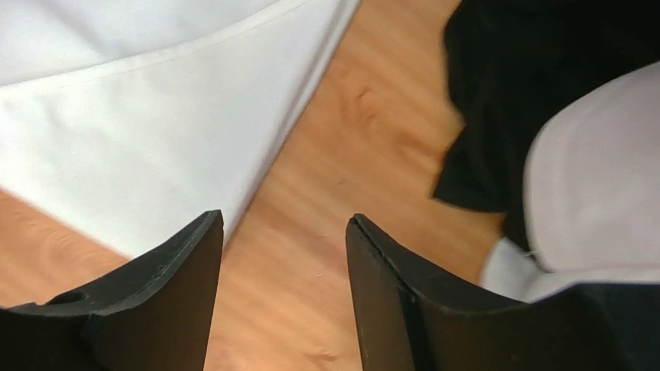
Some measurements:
Q: Is the cloth at column 572, row 16 left or right of the gripper, and by how much?
A: 18cm to the right
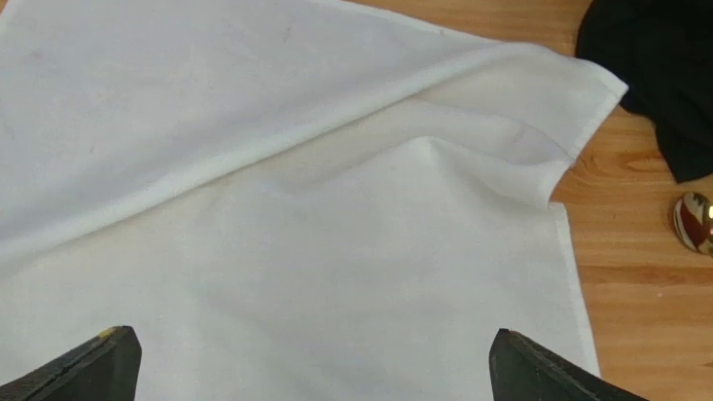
Q: Is the spoon at column 695, row 214 left or right of the gripper, and by how much?
A: 28cm to the right
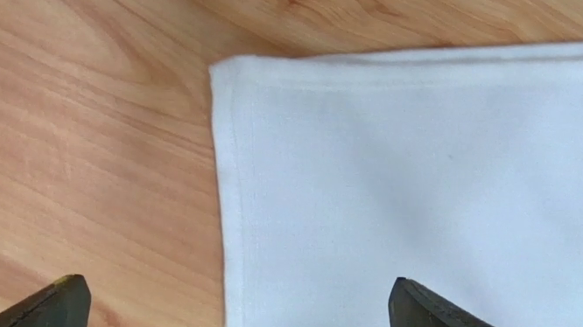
Q: Is the cloth at column 554, row 179 left or right of the gripper, and by how much?
A: 14cm to the right
